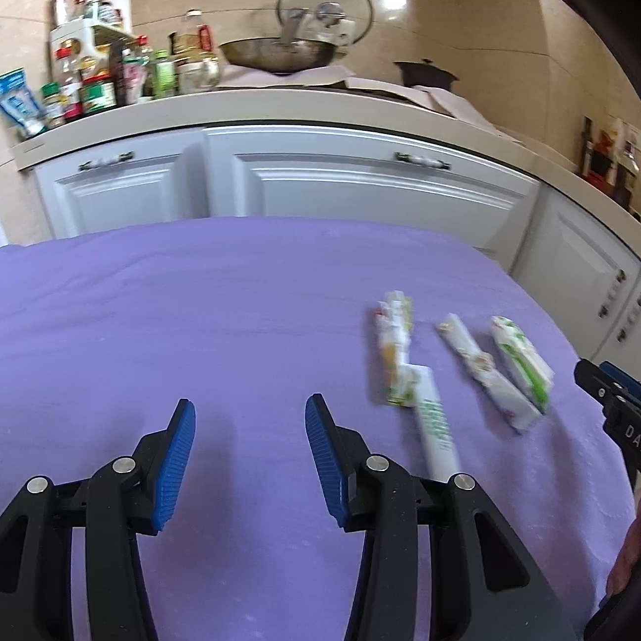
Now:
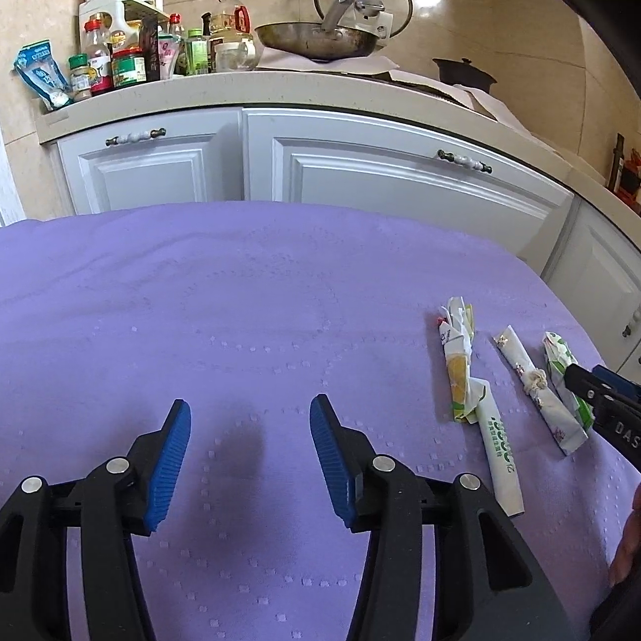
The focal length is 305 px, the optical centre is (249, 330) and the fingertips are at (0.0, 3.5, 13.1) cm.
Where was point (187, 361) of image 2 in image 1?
[152, 364]
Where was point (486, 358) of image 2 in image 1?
[428, 345]
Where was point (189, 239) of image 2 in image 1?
[158, 255]
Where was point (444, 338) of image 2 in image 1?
[378, 329]
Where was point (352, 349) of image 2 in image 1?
[297, 343]
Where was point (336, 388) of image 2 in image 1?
[282, 379]
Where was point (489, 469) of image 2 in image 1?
[421, 447]
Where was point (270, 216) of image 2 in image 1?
[228, 229]
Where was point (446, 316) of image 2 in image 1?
[381, 309]
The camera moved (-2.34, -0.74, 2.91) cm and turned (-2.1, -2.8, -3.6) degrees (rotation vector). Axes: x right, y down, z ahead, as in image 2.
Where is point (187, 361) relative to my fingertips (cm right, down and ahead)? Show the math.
In image 1: (152, 364)
Lens distortion: too large to triangulate
Depth by eye ≈ 17.5 cm
Right of the camera = (x − centre x) × depth ÷ focal length = (187 − 249) × 17.5 ÷ 305 = -3.6 cm
Down from the camera = (y − centre y) × depth ÷ focal length = (361 − 330) × 17.5 ÷ 305 = 1.8 cm
From the fingertips = (right, down, depth) − fingertips = (-3.6, 1.8, 17.5) − (0.0, 3.5, 13.1) = (-3.6, -1.7, 4.4) cm
If I closed now, would that point be between the fingertips? no
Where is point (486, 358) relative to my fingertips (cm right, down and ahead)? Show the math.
In image 1: (428, 345)
Lens distortion: too large to triangulate
Depth by eye ≈ 16.7 cm
Right of the camera ≈ 16.8 cm
Down from the camera ≈ 1.9 cm
From the fingertips = (right, down, depth) − fingertips = (16.8, 1.9, 16.7) − (0.0, 3.5, 13.1) = (16.8, -1.6, 3.6) cm
If I closed now, would that point be between the fingertips? no
